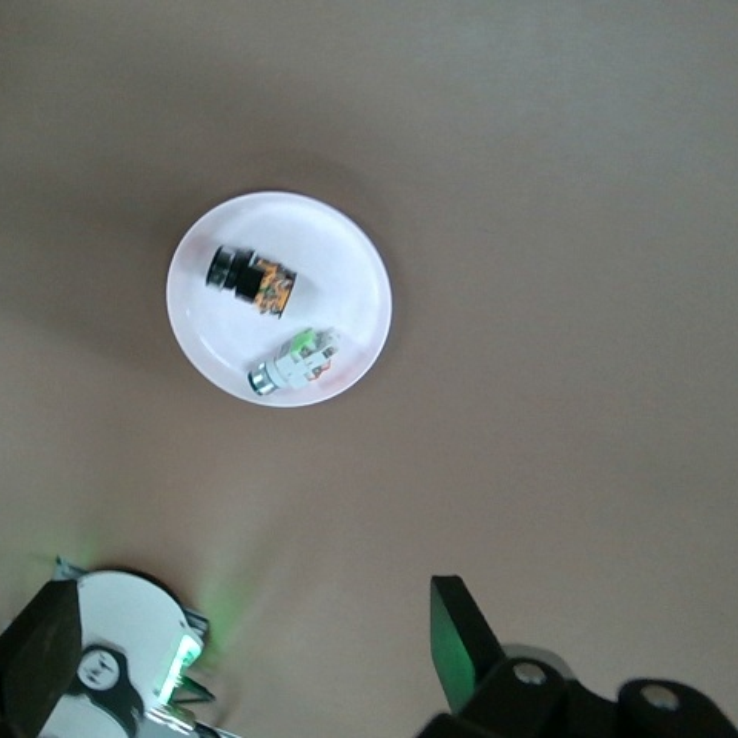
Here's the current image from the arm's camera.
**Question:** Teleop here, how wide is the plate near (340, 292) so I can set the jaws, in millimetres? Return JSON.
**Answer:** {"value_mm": 184}

